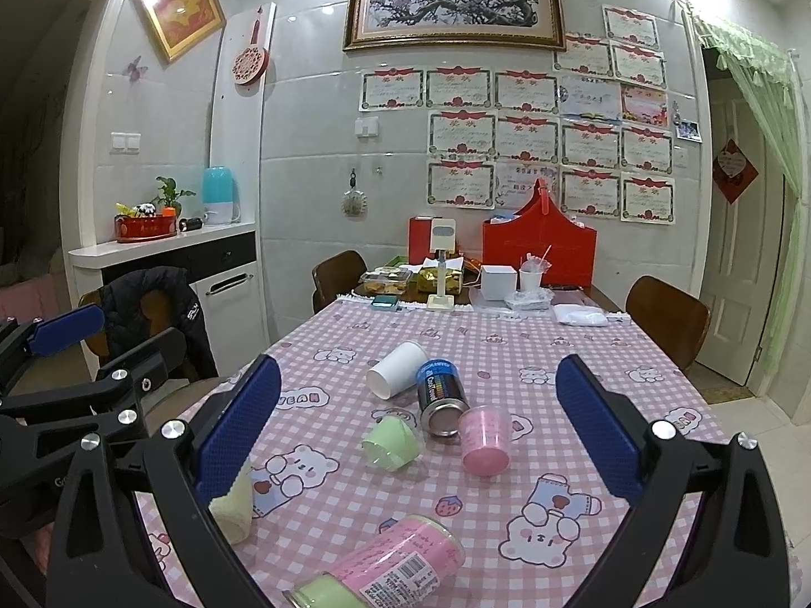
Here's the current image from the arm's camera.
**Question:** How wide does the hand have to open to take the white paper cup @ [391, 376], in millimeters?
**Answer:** roughly 59mm

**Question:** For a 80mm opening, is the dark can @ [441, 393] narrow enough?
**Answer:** yes

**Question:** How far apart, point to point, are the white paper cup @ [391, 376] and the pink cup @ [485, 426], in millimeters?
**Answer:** roughly 179mm

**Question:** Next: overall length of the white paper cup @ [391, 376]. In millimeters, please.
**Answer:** roughly 105mm

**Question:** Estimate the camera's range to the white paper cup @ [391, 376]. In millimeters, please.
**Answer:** roughly 494mm

